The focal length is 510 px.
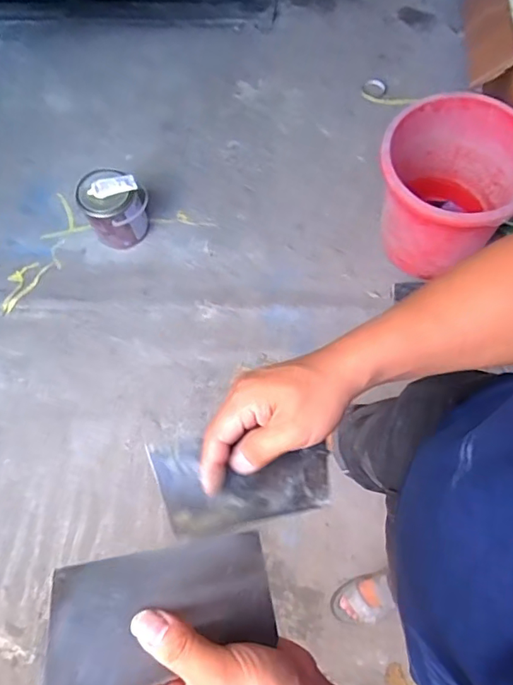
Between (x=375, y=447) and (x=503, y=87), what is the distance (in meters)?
1.168

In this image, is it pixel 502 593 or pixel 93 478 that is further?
pixel 93 478

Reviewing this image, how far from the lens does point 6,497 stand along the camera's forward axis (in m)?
1.368

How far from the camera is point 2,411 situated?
141.2 centimetres

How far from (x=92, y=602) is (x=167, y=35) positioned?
7.725ft

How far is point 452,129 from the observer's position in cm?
138.0

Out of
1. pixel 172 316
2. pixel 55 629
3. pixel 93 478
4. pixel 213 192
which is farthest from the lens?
pixel 213 192

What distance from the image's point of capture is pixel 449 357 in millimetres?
377

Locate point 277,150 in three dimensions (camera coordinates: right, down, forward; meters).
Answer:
(0.077, -0.667, 1.847)

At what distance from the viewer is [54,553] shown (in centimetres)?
133.8

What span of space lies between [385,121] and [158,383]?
1.216 meters

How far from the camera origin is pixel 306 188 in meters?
1.717

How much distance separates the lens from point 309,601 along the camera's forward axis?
4.149 ft

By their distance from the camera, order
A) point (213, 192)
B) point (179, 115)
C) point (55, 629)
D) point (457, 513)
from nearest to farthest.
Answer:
1. point (55, 629)
2. point (457, 513)
3. point (213, 192)
4. point (179, 115)

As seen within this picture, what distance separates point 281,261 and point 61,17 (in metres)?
1.516

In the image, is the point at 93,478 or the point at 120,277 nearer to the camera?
the point at 93,478

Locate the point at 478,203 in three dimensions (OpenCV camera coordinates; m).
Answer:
(0.678, -0.417, 1.549)

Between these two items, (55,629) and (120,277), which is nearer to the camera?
(55,629)

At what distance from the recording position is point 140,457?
135.8 centimetres

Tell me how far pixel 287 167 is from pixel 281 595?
135.7 cm

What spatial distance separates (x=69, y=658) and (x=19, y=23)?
259.7cm

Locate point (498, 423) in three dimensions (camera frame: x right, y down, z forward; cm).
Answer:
(17.0, 5.8, 34.5)

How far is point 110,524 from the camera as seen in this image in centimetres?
132.5
